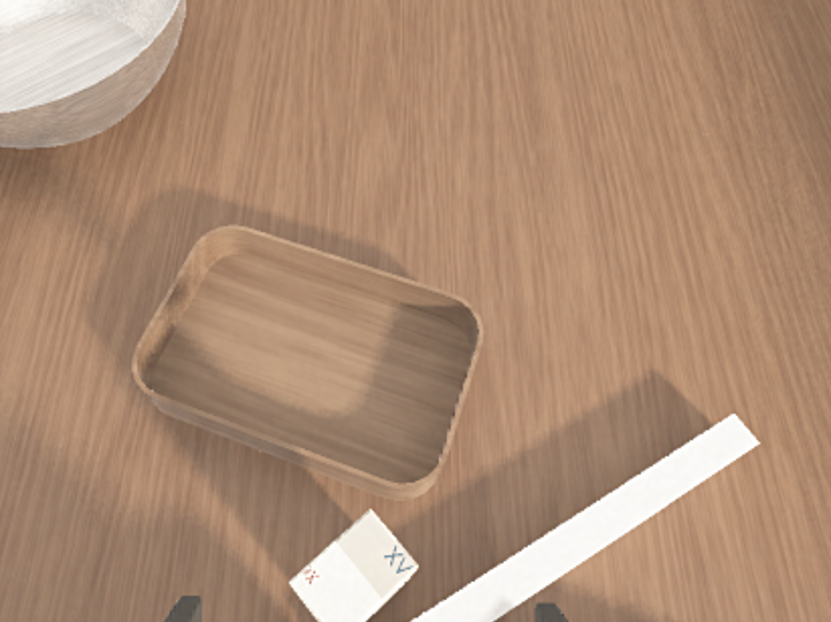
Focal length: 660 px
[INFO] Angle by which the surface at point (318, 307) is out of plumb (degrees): 90
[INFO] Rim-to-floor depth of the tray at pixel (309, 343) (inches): 0.9
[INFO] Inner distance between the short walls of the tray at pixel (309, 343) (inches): 5.1
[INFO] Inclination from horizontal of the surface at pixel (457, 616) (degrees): 0
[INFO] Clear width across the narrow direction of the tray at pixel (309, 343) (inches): 3.3
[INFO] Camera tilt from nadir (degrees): 26
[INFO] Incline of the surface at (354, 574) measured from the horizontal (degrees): 0
